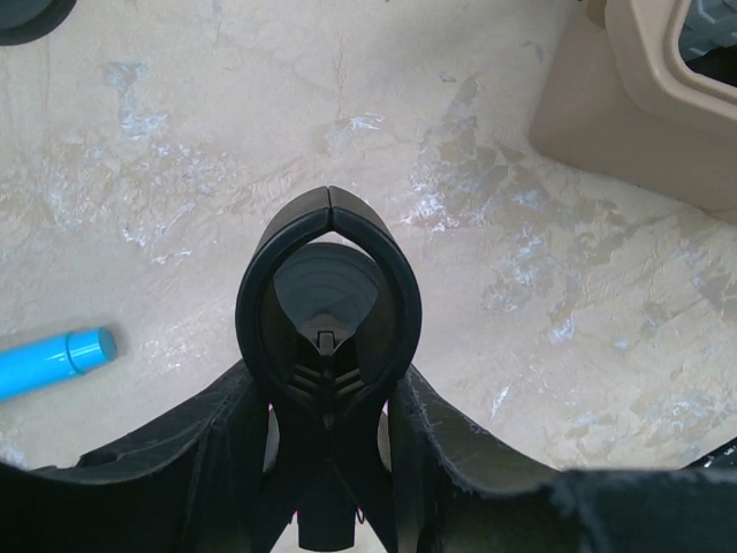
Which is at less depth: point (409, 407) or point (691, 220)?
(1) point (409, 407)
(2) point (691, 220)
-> (1) point (409, 407)
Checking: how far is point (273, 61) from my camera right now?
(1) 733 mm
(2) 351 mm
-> (2) 351 mm
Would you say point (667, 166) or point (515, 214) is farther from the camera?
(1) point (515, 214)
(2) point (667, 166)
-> (1) point (515, 214)
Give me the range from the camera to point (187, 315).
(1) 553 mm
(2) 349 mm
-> (2) 349 mm
